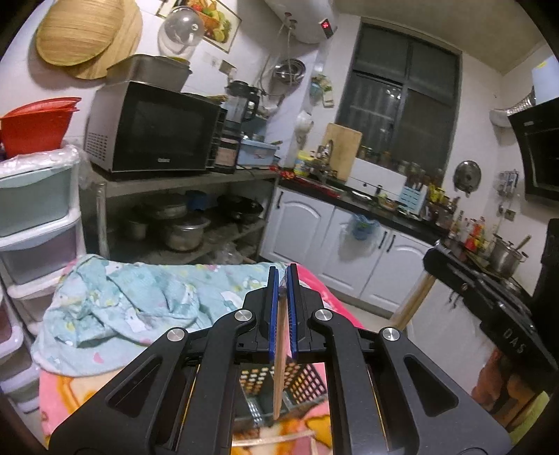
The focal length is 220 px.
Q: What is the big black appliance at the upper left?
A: A microwave oven
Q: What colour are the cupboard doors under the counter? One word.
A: White
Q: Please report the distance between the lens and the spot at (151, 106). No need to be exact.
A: 47 cm
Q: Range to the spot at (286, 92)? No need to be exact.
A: 153 cm
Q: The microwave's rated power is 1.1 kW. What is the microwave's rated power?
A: 1.1 kW
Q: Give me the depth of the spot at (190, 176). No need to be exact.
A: 74 cm
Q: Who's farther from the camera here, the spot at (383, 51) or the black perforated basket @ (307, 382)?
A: the spot at (383, 51)
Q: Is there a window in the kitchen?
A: Yes, there is a tall window above the counter.
